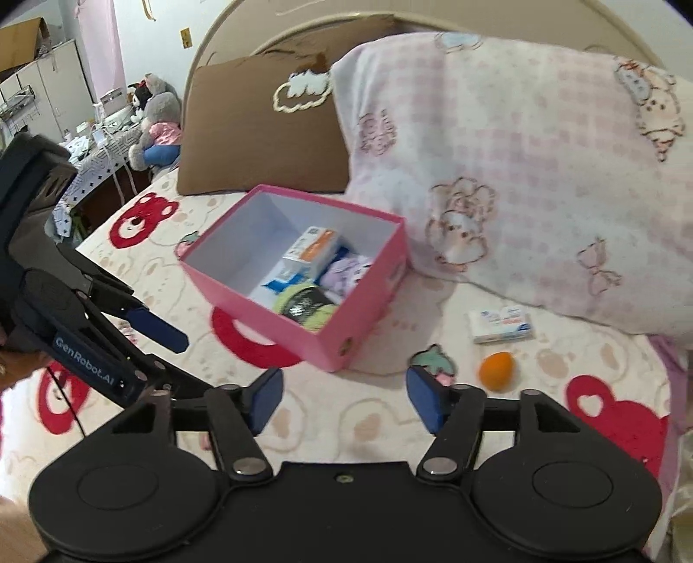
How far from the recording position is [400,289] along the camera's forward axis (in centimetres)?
47.6

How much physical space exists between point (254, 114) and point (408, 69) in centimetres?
37.9

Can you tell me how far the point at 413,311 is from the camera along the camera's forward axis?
447 millimetres

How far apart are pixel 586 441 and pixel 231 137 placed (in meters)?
0.793

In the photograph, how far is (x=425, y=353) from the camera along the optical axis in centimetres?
40.3

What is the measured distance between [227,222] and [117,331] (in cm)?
40.5

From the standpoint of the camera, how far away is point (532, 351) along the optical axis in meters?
0.366

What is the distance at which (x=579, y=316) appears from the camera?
0.366 meters

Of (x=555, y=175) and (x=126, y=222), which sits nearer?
(x=555, y=175)

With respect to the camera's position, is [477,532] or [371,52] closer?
[477,532]

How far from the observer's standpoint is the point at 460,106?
368 millimetres

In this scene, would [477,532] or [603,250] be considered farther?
[603,250]

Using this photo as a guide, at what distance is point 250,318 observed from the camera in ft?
1.424

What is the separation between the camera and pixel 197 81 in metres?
0.698

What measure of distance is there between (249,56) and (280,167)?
0.352 m

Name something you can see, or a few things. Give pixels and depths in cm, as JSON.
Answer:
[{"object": "white packet", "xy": [500, 325], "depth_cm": 38.1}, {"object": "pink pillow", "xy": [520, 173], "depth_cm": 35.6}, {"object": "orange sponge", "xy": [497, 370], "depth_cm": 33.8}]

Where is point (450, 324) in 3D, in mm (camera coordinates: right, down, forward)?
(143, 33, 421)

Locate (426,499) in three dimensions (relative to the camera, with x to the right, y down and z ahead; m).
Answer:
(0.015, 0.036, 0.048)
